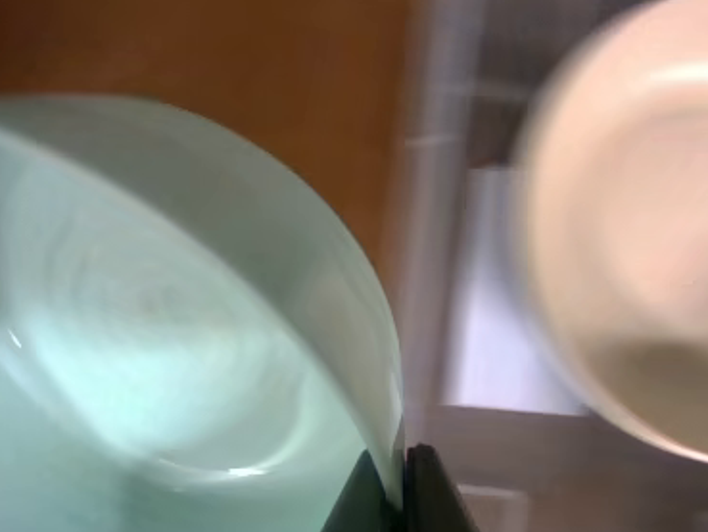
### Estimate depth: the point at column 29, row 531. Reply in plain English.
The depth is 14.4 centimetres.

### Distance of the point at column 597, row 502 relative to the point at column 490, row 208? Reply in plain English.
Somewhere around 16.7 centimetres.

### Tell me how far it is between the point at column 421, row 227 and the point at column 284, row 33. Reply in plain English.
Approximately 12.7 centimetres.

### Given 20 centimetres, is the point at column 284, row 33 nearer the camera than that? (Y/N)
N

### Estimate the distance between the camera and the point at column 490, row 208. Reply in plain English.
33.1 centimetres from the camera.

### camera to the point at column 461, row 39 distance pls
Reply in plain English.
It's roughly 33.5 centimetres from the lens.

